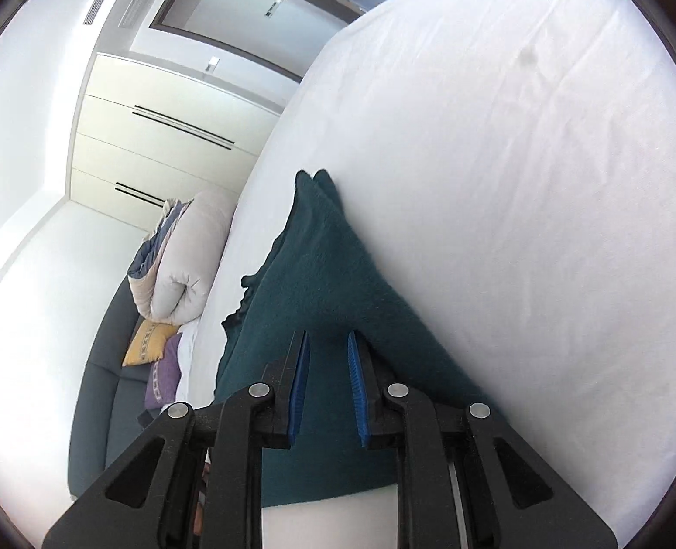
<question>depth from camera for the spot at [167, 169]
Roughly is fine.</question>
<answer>1529mm</answer>
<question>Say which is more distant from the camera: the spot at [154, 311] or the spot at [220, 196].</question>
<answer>The spot at [220, 196]</answer>
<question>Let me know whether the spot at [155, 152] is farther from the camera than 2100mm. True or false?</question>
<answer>False</answer>
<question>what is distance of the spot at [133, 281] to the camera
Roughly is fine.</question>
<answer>812mm</answer>
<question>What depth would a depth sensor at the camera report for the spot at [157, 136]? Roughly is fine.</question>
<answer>1359mm</answer>
